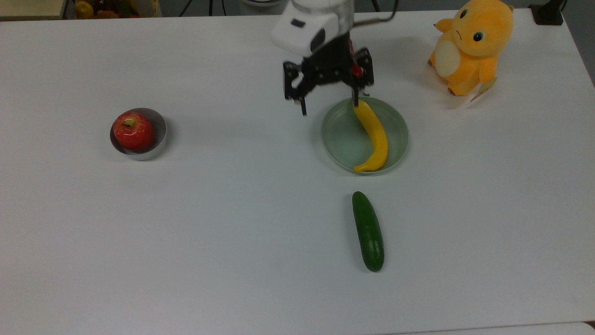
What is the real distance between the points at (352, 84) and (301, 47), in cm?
17.0
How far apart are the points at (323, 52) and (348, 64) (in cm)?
7.0
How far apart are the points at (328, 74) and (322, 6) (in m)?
0.140
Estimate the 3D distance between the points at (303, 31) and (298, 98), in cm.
16.5
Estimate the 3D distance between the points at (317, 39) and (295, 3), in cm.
6.0
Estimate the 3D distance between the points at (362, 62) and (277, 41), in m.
0.166
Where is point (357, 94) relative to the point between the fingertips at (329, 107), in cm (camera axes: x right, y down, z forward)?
4.7, -1.8, -2.4
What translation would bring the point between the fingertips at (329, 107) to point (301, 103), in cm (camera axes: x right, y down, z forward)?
-5.0, -0.3, -2.5
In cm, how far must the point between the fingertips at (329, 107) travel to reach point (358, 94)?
5.7
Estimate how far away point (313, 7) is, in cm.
54.7
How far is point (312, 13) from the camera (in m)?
0.554
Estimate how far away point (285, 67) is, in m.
0.668
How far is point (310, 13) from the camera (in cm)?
55.5
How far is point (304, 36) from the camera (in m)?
0.545
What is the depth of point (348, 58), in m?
0.652
